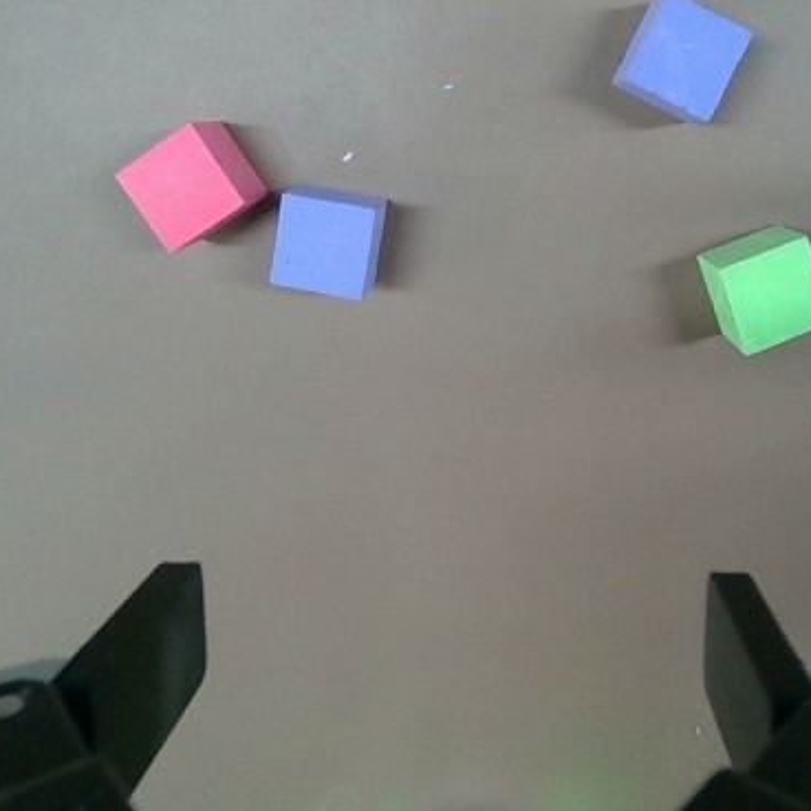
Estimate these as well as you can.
From the camera's view, which side of the pink block at column 190, row 181 should you push, right or left, to slide it away from the purple block at column 686, row 51? right
Would choosing the purple block at column 686, row 51 be an error if the request was for whichever of the purple block at column 686, row 51 and the pink block at column 190, row 181 is further right in the image? no
